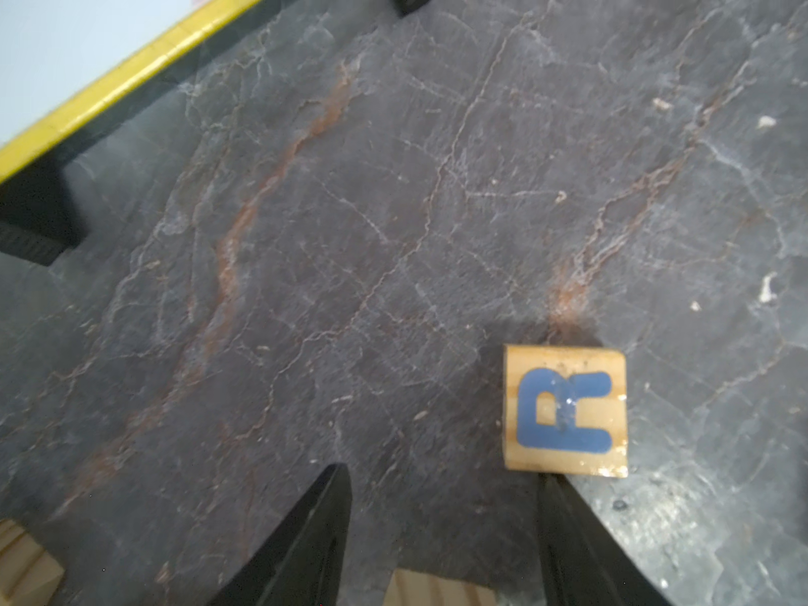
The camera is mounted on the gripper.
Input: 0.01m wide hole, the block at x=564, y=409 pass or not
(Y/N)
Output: N.
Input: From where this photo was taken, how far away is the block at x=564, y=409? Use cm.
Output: Roughly 8.3cm.
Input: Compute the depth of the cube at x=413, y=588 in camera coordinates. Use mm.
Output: Roughly 93mm.
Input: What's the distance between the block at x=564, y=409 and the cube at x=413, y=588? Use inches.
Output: Roughly 2.5in.
